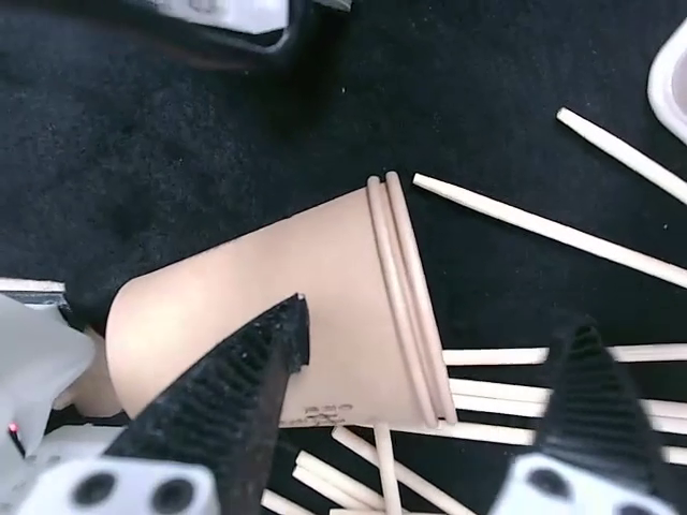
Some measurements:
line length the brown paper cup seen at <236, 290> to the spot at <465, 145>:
9.8 cm
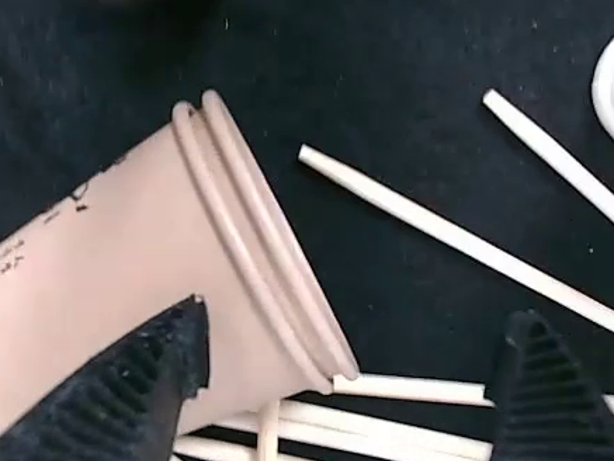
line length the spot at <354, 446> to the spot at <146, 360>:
10.6 cm
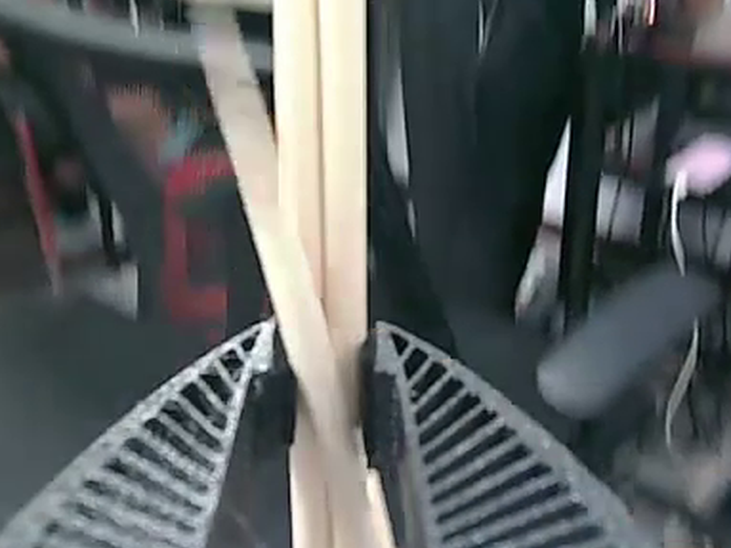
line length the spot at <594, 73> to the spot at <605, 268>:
37.9 cm
